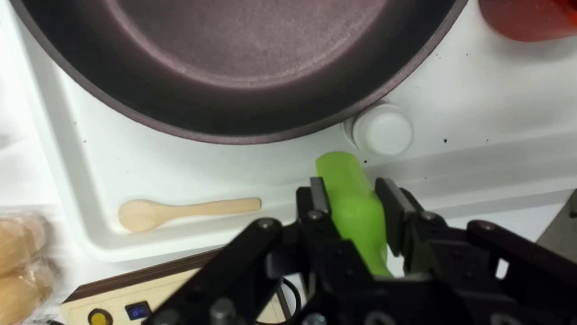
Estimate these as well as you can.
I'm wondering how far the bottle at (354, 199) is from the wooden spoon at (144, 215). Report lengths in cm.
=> about 21.5cm
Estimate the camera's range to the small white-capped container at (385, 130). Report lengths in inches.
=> about 8.1in
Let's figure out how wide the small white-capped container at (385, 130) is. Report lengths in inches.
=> about 1.5in
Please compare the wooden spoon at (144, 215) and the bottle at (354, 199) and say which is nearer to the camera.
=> the bottle
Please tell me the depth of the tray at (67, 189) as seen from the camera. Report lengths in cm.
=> about 27.6cm
